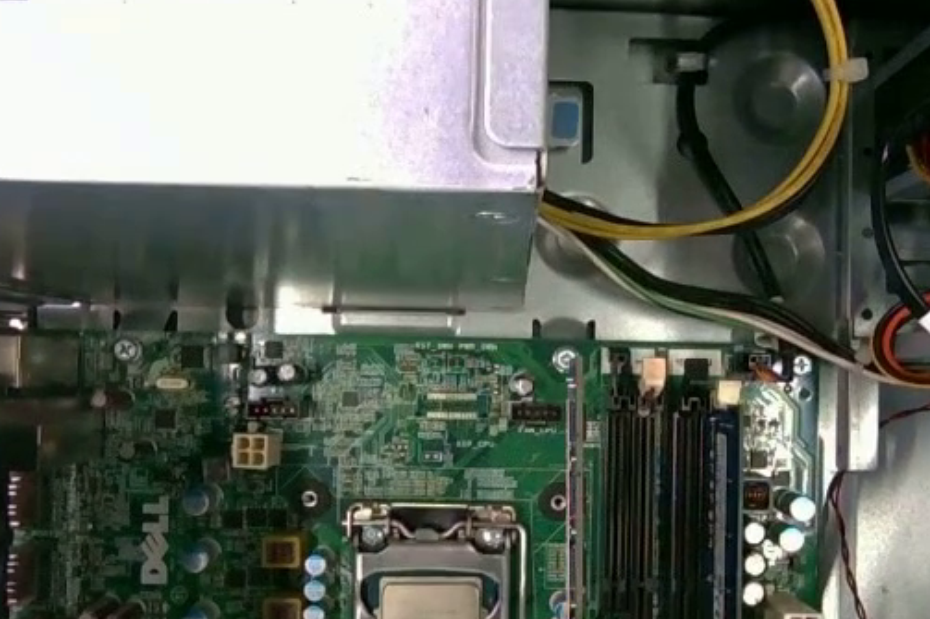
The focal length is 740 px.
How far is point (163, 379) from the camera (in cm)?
22.1
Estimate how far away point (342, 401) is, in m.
0.223
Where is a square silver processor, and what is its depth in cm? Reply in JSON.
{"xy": [429, 618], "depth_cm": 21.7}
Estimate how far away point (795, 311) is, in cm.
23.9
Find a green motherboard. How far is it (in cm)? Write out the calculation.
Position in the image: (305, 514)
Opposite edges: (45, 568), (814, 568)
Apparent size = 814 - 45 = 769 px
Actual size ≈ 23.5 cm
Depth = focal length · actual size / apparent size = 740 · 23.5 / 769 = 22.6 cm
